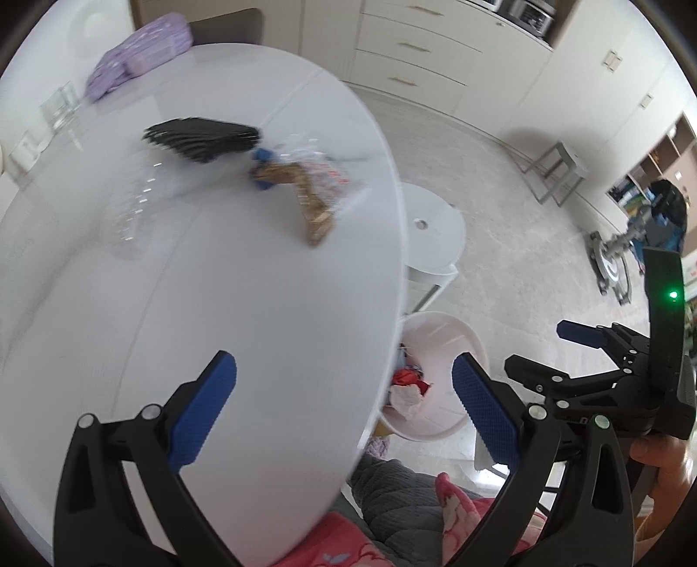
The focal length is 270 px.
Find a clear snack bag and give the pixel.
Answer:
(307, 194)

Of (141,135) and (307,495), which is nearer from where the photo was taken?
(307,495)

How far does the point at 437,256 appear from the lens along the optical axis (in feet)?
2.157

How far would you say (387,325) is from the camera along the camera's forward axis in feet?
0.809

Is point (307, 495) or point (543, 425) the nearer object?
point (543, 425)

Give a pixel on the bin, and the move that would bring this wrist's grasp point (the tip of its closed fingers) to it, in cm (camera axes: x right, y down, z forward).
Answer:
[453, 338], offset (23.9, 8.1, 40.9)

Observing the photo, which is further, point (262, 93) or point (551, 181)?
point (551, 181)

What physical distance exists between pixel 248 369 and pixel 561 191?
2500mm

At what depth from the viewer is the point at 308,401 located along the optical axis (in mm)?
214

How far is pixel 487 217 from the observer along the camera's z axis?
1.306m

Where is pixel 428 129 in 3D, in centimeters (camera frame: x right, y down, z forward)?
(57.1, -104.8, 152.6)

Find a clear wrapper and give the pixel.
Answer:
(131, 210)

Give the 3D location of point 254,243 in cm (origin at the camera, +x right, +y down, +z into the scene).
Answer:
(-9.0, -4.2, 25.7)

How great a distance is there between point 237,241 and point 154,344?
0.445 ft

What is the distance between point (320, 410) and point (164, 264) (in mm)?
214

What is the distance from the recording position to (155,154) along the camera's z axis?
0.288m

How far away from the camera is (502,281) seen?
117.0 centimetres

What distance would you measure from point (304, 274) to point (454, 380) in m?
0.178

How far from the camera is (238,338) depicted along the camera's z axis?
0.224 metres

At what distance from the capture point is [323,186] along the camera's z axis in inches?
9.84
